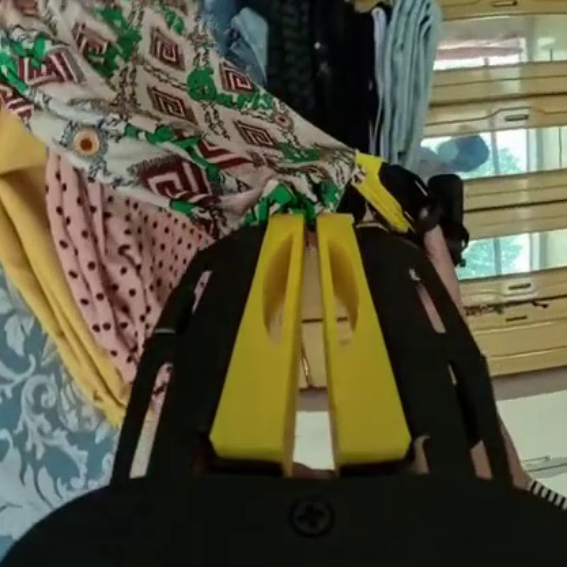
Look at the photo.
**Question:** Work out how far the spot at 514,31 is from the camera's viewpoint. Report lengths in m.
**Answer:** 0.915m

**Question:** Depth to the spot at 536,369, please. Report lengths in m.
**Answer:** 1.453m

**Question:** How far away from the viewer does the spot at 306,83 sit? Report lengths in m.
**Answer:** 0.591m

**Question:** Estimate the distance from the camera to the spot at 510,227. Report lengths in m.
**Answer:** 1.233m

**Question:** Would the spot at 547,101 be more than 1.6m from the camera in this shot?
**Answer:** No

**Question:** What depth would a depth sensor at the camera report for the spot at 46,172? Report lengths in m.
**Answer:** 0.245m

